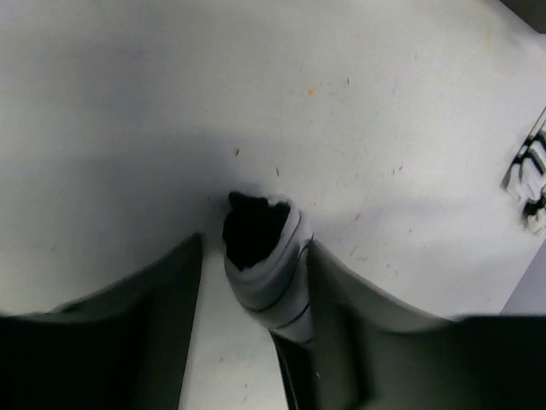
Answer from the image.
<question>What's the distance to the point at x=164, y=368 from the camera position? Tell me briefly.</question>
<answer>About 7.3 cm from the camera.</answer>
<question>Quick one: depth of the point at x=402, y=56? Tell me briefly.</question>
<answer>Roughly 17.8 cm from the viewpoint.</answer>
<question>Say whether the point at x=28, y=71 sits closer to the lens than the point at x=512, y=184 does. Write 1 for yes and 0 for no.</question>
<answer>1</answer>
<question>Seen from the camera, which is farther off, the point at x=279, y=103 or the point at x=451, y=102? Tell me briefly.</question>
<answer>The point at x=451, y=102 is the more distant one.</answer>
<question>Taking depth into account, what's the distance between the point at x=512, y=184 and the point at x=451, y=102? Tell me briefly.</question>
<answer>About 16.4 cm.</answer>
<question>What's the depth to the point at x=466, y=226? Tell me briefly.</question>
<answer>That's 33.0 cm.</answer>
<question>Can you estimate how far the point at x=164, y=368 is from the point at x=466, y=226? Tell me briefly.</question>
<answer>~32.9 cm</answer>
